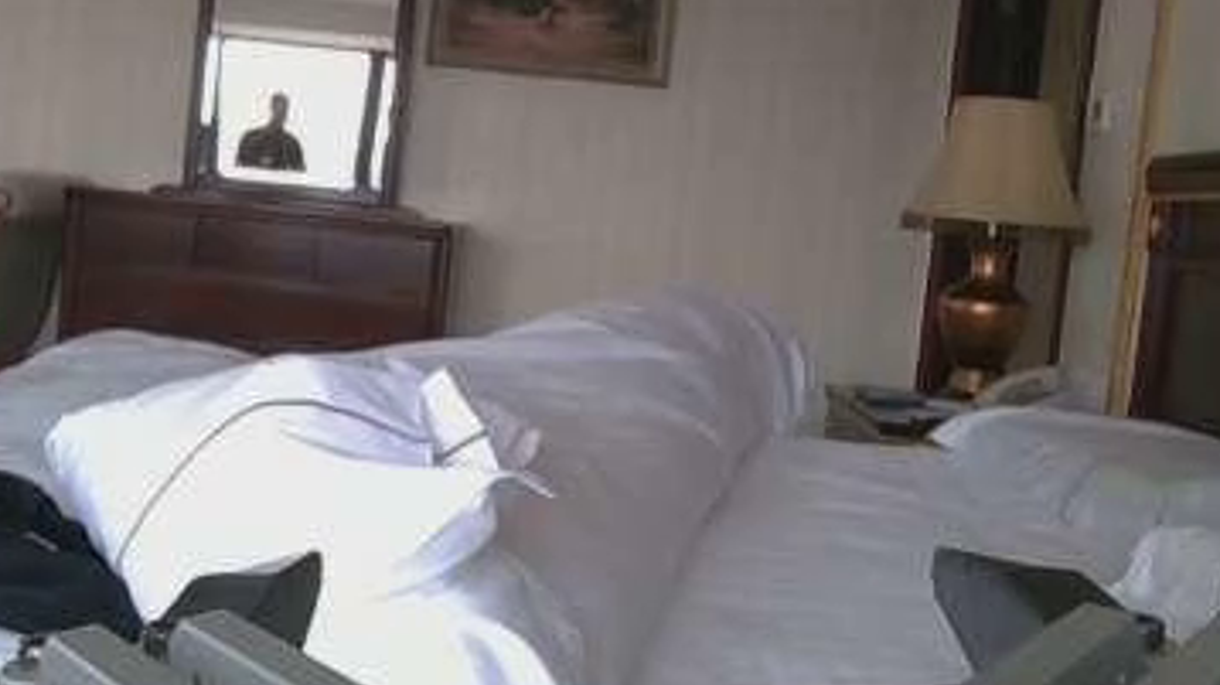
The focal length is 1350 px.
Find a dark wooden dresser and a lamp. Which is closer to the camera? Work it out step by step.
Dark wooden dresser: at (267, 277), depth ≈ 399.3 cm
Lamp: at (1003, 168), depth ≈ 307.3 cm
Compare the depths: 307.3 < 399.3
Closer to the camera: lamp
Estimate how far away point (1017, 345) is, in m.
3.19
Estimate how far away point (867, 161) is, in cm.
447.4
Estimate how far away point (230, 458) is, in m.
0.89
